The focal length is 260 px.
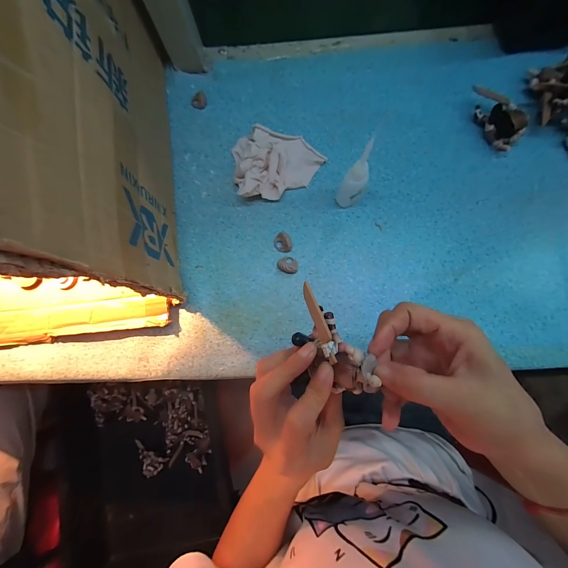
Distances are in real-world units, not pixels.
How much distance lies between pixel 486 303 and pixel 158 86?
0.471 meters

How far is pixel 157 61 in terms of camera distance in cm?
33.4

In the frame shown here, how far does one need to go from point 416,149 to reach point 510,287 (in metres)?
0.194

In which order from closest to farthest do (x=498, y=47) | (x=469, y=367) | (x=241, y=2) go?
(x=469, y=367) → (x=498, y=47) → (x=241, y=2)

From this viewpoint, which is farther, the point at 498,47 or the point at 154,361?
the point at 498,47

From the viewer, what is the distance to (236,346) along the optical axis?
30.0 centimetres

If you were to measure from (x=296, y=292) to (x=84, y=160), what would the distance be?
218 millimetres

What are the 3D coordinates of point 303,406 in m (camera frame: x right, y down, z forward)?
(0.012, 0.074, 0.160)

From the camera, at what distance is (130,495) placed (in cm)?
56.9

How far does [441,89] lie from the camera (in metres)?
0.331

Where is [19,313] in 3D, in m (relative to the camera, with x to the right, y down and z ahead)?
(-0.309, 0.035, 0.307)

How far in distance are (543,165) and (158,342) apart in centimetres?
50.0

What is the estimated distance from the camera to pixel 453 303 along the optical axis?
292 millimetres

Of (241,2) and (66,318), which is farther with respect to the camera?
(241,2)

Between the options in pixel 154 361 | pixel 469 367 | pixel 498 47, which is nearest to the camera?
pixel 469 367

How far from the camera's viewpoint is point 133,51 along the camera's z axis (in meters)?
0.267

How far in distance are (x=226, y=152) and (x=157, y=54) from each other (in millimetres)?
153

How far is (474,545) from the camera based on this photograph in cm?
20.1

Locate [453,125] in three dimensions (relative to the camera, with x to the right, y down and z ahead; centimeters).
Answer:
(21.1, -19.7, 32.6)

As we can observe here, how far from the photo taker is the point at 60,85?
159 mm

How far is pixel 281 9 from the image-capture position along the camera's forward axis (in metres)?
0.614

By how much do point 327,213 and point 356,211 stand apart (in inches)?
1.40

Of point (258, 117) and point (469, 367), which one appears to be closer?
point (469, 367)
